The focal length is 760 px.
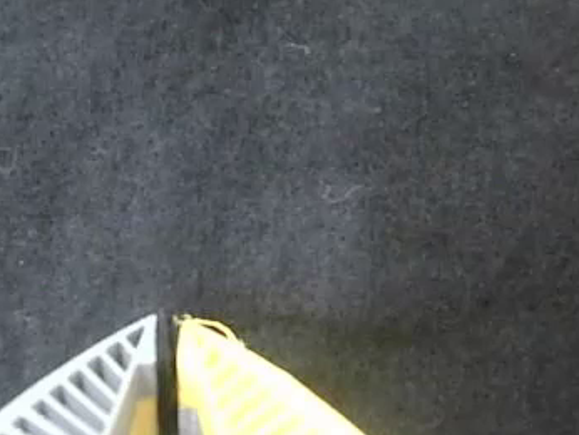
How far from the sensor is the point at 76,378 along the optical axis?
0.107 metres

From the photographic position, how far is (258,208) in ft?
0.468

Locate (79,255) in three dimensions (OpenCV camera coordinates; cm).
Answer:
(-3.9, 0.7, 14.0)

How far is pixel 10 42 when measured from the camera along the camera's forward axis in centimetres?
14.4

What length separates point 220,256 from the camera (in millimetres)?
141

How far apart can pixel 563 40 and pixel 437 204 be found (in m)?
0.040

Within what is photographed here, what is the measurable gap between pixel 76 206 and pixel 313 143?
0.047 metres

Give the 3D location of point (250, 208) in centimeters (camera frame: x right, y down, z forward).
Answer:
(-0.7, -0.2, 14.2)

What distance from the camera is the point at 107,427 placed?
0.314ft

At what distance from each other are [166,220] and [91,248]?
0.60 inches

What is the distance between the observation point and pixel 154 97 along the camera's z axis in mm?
144

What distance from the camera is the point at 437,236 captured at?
145 mm

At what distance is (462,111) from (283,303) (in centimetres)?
5.0

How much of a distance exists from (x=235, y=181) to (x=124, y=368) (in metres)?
0.044

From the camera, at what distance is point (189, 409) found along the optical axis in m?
0.115

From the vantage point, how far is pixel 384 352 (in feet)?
0.462

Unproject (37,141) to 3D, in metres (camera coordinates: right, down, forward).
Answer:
(-0.048, -0.015, 0.142)

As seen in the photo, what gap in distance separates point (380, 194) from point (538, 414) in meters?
0.047
